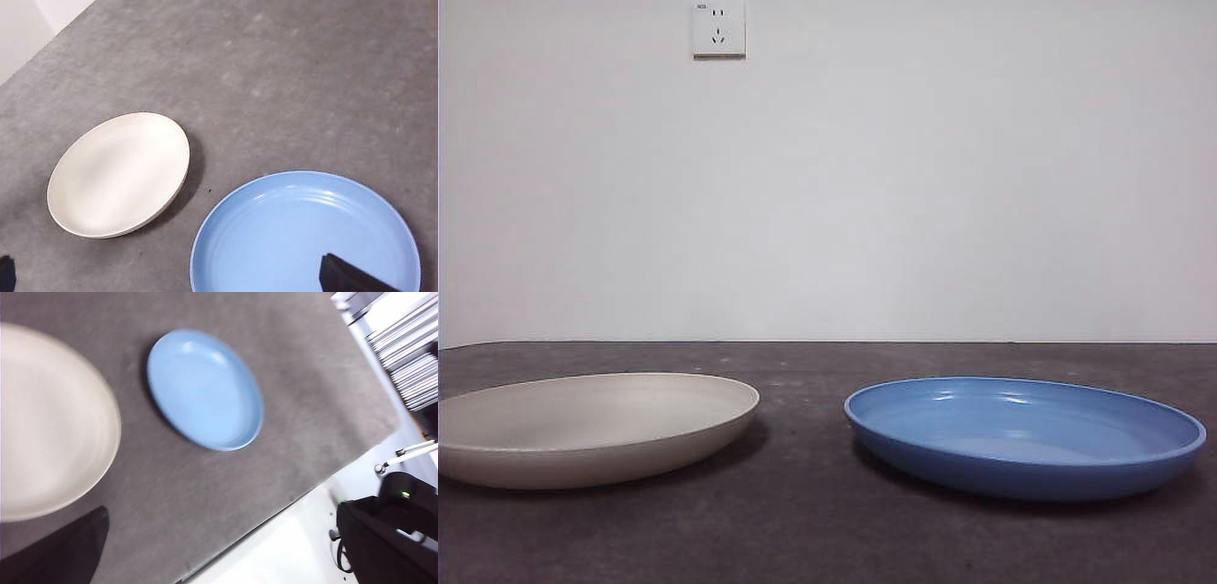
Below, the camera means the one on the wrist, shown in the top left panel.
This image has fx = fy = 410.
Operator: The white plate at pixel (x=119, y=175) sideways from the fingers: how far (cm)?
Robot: Left 6.5cm.
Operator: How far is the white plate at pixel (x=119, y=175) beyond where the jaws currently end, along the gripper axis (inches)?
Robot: About 16.2in.
